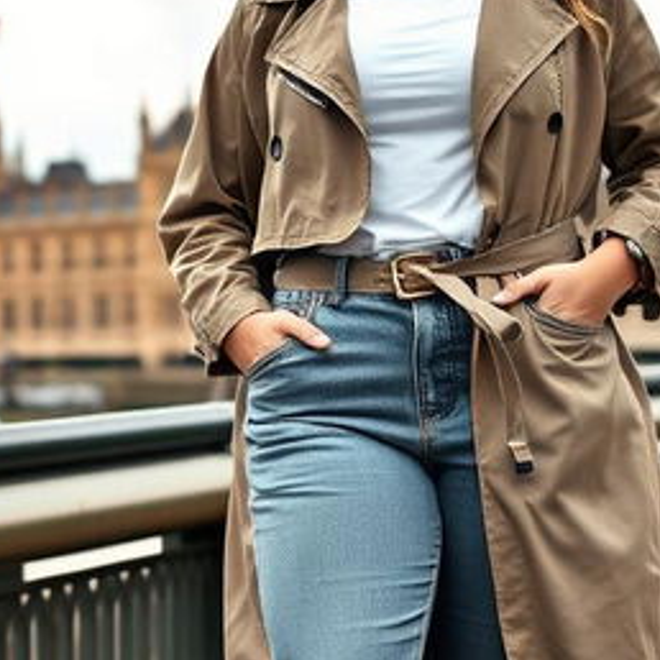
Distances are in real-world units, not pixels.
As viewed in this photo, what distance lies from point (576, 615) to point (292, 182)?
1.64 ft

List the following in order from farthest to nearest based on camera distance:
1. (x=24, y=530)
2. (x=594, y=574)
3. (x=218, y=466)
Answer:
(x=218, y=466), (x=24, y=530), (x=594, y=574)

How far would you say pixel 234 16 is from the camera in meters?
2.61

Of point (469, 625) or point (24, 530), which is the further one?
point (24, 530)

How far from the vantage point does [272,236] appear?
2444mm

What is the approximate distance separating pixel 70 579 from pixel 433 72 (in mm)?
1908

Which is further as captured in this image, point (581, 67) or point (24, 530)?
point (24, 530)

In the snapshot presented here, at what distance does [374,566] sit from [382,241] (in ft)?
1.08

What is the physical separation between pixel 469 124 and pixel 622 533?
1.38 feet

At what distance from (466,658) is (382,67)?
575 mm

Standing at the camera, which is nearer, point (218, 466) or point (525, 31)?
point (525, 31)

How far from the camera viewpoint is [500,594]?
2.31 meters

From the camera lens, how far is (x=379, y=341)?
235cm

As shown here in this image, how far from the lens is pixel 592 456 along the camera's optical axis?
2346mm

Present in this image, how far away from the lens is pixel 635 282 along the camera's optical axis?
249 centimetres

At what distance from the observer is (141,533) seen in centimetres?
418

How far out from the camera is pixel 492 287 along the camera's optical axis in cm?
238

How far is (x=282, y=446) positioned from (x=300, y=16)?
0.46 metres

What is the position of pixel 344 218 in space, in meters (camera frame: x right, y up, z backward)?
(0.01, 0.11, -2.39)

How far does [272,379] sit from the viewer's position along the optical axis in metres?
2.36

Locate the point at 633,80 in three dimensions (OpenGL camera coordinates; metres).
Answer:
(0.31, 0.26, -2.57)

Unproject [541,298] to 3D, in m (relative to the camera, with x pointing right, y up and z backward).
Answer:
(0.20, 0.03, -2.37)

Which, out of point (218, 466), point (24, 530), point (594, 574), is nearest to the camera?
point (594, 574)
